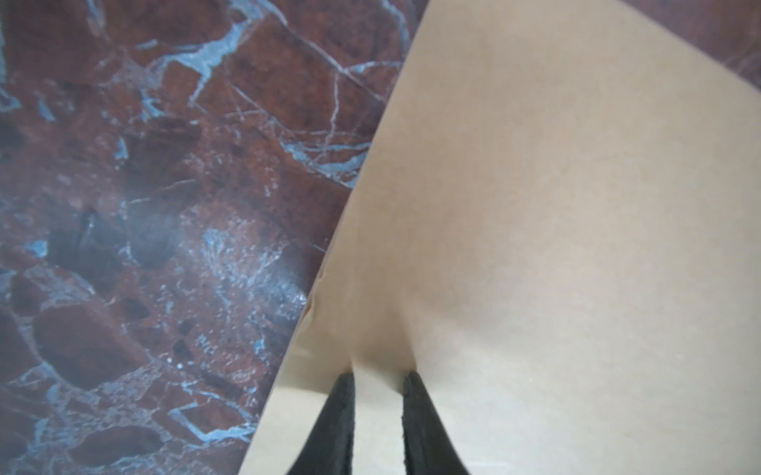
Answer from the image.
Depth-wise, along the approach, the file bag at (534,205) lies in front of the fingers by 1.1 cm.
The left/right gap between the gripper fingers and the file bag at (534,205) measures 4.6 cm to the right.
